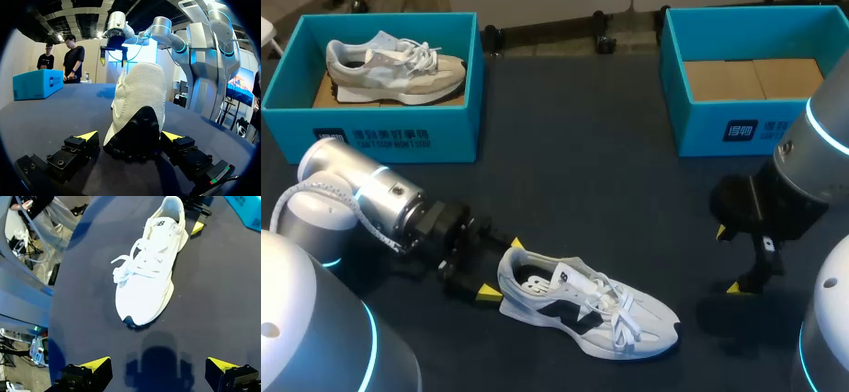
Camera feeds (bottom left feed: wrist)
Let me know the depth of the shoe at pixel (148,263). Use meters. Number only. 0.230
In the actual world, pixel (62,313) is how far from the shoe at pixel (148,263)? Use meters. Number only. 0.251
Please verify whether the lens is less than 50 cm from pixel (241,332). Yes.
